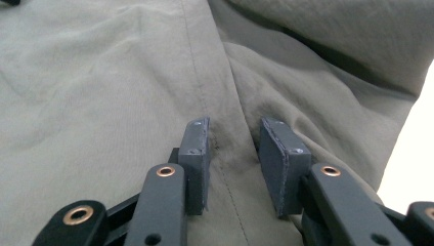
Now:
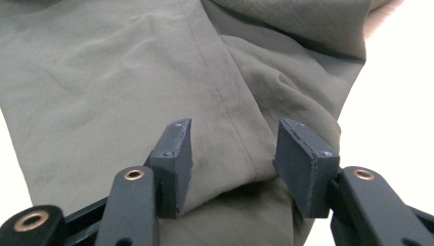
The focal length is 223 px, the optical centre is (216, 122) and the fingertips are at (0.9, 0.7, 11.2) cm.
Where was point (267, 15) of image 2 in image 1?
[294, 17]
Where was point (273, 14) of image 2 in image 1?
[304, 16]
